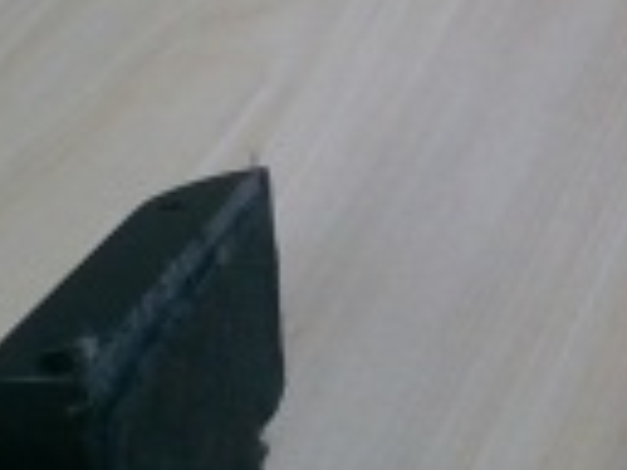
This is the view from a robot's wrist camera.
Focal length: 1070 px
How far from the camera would you say the surface at (600, 320) is, in millimeters?
=> Its depth is about 200 mm.
Please report the distance between the lens and the surface at (325, 261). In millimeters, please.
=> Somewhere near 220 mm.
Please tell me the depth of the surface at (95, 227) as seen from the camera. In millimeters, please.
=> It's 235 mm away.
What's the z-distance of the surface at (360, 168) from the camera, in millimeters?
=> Maybe 231 mm.
